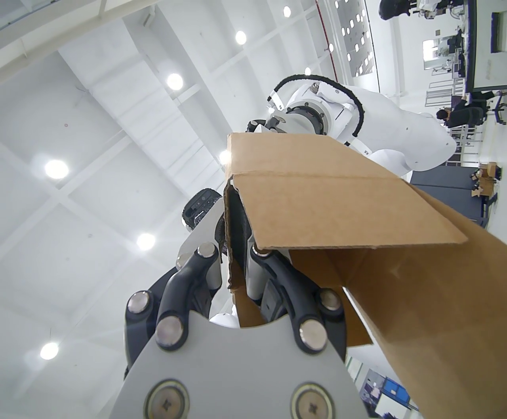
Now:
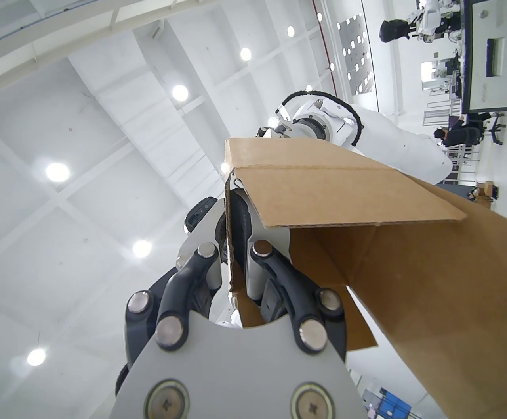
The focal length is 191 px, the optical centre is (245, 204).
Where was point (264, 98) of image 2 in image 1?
[262, 83]
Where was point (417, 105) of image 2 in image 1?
[419, 85]
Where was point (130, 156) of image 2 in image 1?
[128, 149]
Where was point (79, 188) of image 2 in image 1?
[80, 184]
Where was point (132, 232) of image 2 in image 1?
[136, 225]
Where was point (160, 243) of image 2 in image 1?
[163, 235]
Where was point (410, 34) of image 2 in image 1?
[411, 10]
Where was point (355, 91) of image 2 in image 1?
[355, 73]
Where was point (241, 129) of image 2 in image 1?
[240, 117]
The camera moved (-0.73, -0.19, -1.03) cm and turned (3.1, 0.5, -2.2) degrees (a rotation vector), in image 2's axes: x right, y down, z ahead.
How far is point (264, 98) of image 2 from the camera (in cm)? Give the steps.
Match in image 1: (262, 83)
Lens distortion: small
Without the rotation = (262, 83) rotated by (-3.1, -0.5, 2.2) degrees = (264, 98)
Parallax in x = 264 - 264 = 0 px, too small to triangulate
Estimated depth: about 454.6 cm
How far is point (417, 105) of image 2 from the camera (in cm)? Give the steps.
Match in image 1: (419, 85)
Lens distortion: too large to triangulate
Estimated depth: about 555.8 cm
